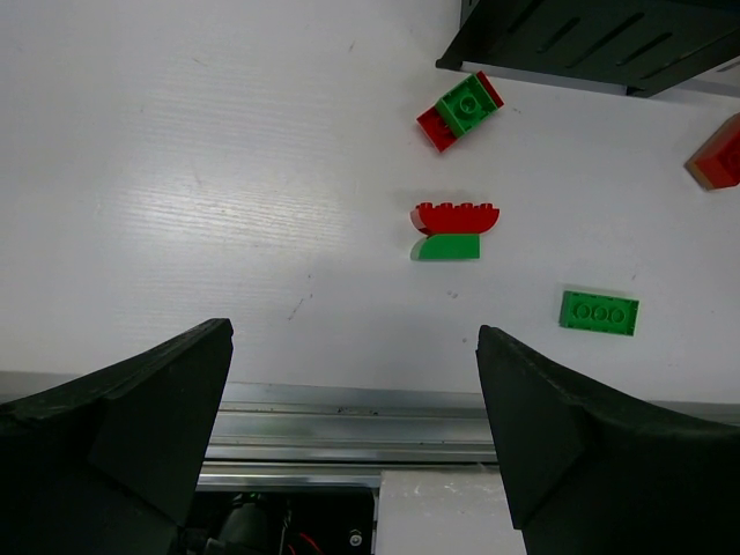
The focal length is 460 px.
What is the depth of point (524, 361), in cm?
10.7
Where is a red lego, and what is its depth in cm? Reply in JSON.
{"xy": [443, 219], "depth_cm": 34.1}
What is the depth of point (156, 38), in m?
0.34
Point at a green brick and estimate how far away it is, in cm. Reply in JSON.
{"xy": [584, 311], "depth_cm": 38.3}
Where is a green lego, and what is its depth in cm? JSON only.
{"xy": [437, 248], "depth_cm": 34.3}
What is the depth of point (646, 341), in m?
0.40
